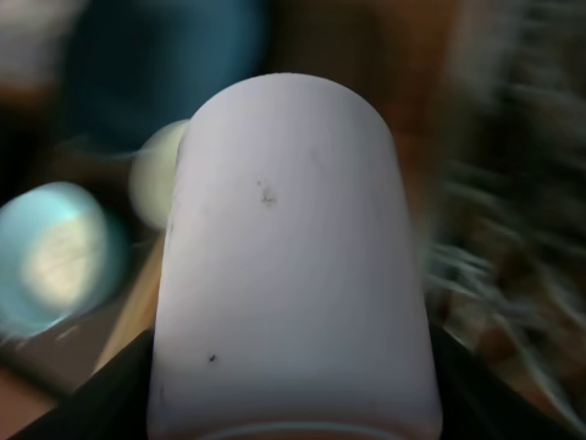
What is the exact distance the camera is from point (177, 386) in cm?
6.8

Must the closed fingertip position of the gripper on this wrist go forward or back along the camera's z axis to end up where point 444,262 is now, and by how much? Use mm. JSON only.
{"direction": "forward", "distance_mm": 178}

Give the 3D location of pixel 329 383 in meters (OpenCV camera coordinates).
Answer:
(0.006, 0.026, 0.064)

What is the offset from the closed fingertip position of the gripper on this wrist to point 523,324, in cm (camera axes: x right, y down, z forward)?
(15.4, 3.4, 16.8)

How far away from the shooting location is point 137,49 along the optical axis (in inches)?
15.03

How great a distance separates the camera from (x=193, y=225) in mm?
85

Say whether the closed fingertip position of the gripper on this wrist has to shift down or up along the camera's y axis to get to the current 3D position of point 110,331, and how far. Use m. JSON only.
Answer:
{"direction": "down", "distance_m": 0.063}

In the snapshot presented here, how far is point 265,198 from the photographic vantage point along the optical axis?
0.266 ft

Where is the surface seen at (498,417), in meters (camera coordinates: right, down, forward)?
(0.035, 0.034, 0.068)

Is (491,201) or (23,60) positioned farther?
(23,60)

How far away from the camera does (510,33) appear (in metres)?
0.291

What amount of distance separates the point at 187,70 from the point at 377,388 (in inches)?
14.25

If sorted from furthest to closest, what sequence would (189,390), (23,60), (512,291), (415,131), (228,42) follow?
(23,60)
(228,42)
(415,131)
(512,291)
(189,390)

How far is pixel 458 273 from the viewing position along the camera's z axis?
27.0 centimetres

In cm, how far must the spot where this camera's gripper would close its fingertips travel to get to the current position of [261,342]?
3.1

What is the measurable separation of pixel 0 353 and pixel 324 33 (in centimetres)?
41.7

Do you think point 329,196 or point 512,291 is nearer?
point 329,196

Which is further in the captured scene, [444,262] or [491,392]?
[444,262]

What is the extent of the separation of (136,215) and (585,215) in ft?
1.131

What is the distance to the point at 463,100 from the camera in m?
0.297

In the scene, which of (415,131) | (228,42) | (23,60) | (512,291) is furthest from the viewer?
(23,60)

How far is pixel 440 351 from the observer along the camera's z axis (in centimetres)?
8.8

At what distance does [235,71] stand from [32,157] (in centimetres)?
24.1

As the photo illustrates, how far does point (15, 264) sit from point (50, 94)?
0.180 m

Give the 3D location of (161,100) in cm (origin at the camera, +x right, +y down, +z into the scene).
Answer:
(-12.3, -11.2, 36.8)

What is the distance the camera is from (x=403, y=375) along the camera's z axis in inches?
2.80

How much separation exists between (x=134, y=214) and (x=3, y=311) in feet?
0.459
